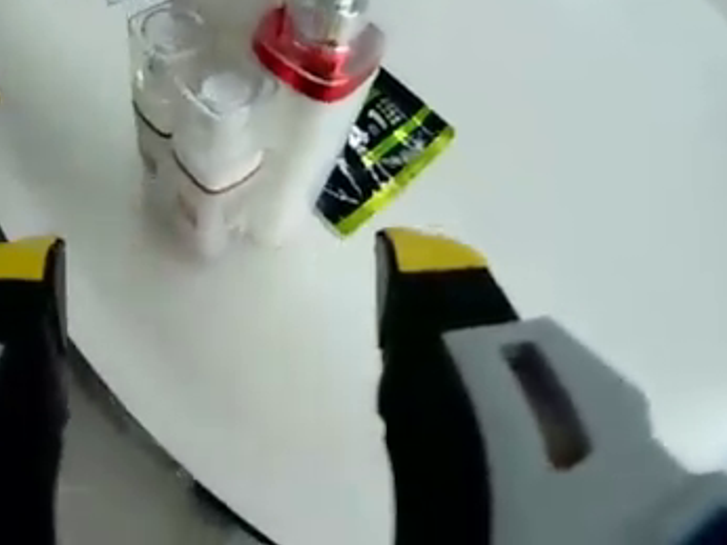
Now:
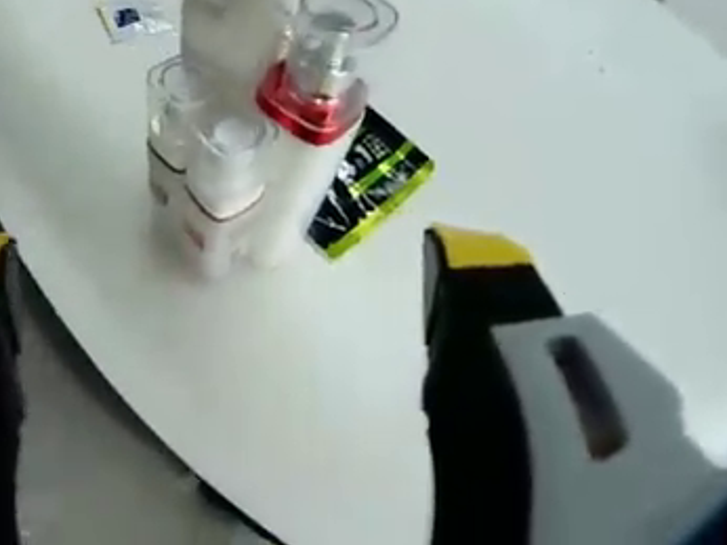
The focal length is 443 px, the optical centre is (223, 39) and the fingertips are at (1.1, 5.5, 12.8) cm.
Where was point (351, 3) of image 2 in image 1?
out of view
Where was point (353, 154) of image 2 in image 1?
[365, 119]
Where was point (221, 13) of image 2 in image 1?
out of view
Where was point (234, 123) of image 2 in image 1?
[228, 77]
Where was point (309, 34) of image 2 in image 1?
out of view
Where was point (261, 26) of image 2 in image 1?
out of view
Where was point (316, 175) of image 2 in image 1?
[323, 139]
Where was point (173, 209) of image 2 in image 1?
[162, 179]
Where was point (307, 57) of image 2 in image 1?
out of view
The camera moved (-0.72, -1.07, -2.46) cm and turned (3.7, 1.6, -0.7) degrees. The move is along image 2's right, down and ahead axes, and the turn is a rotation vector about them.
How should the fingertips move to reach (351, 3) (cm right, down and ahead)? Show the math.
In image 1: out of view, so can't triangulate
Depth by eye ≈ 15.0 cm
Right of the camera ≈ 4.5 cm
Down from the camera ≈ -1.3 cm
From the fingertips = (right, down, depth) − fingertips = (4.5, -1.3, 15.0) − (1.1, 5.5, 12.8) = (3.4, -6.8, 2.2) cm
Is that point where the fingertips would close? no
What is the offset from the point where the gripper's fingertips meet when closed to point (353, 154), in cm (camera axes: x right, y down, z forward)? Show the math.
In image 1: (365, 119)
Lens distortion: small
With the camera's turn undone = (365, 119) rotated by (-3.7, -1.6, 0.7) degrees = (352, 150)
Shift in y = 150 − 154 = -4 px, too small to triangulate
Depth by eye ≈ 29.5 cm
Right of the camera ≈ 9.2 cm
Down from the camera ≈ 8.1 cm
From the fingertips = (right, down, depth) − fingertips = (9.2, 8.1, 29.5) − (1.1, 5.5, 12.8) = (8.1, 2.6, 16.7) cm
Is that point where the fingertips would close? no
